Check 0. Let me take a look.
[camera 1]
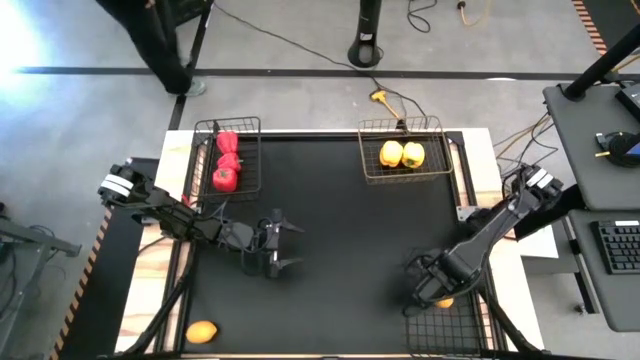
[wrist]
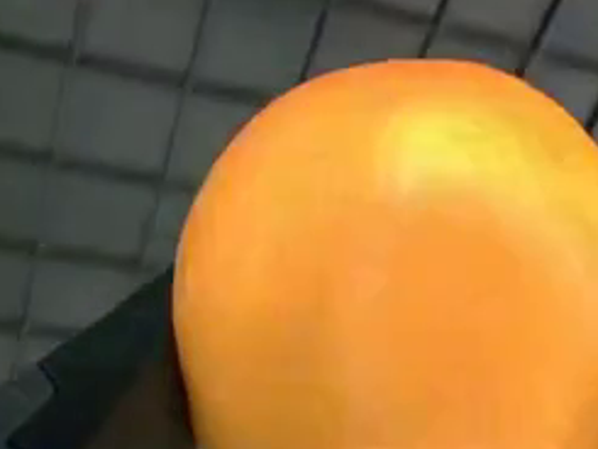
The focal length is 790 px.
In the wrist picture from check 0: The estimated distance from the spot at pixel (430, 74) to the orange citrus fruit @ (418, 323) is 2.5 cm.
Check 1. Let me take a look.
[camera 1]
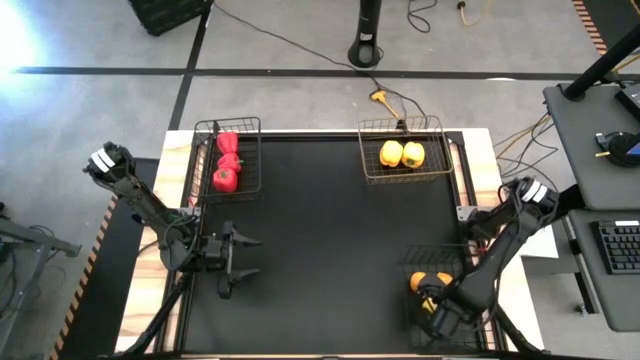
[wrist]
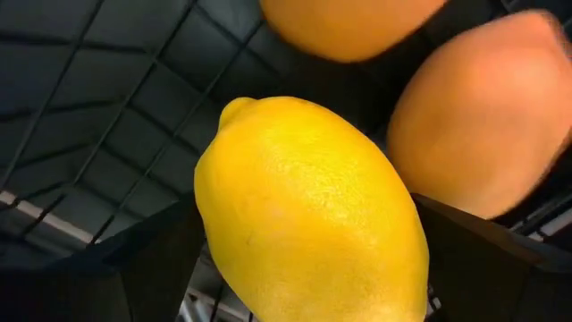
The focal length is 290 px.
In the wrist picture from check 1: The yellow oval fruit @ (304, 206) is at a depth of 7.4 cm.
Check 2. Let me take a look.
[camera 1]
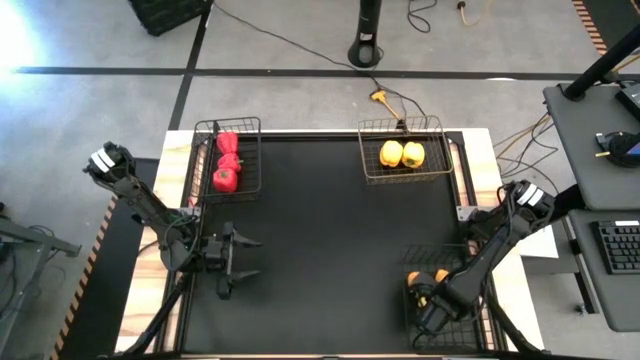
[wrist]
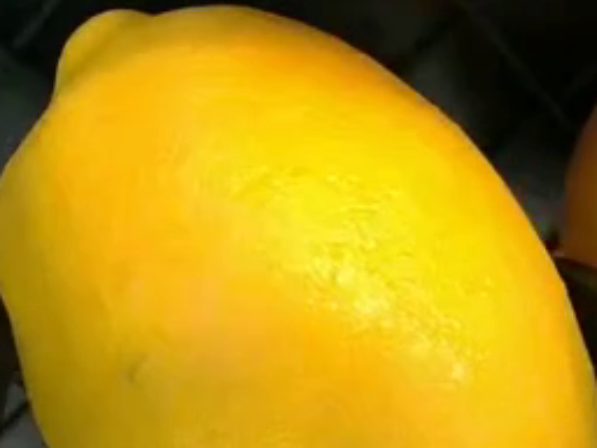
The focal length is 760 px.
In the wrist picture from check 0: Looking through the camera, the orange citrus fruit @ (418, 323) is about 7.2 cm away.
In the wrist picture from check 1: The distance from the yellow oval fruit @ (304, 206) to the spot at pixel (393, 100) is 9.2 cm.
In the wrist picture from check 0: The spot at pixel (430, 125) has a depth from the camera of 7.3 cm.
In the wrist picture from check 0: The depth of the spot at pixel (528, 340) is 7.2 cm.
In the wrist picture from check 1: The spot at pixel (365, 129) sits 14.9 cm from the camera.
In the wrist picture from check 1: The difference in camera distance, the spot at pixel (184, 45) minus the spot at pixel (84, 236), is -5.1 cm.
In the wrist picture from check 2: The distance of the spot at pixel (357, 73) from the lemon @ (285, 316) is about 2.9 cm.
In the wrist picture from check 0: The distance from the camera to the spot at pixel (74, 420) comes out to 6.7 cm.
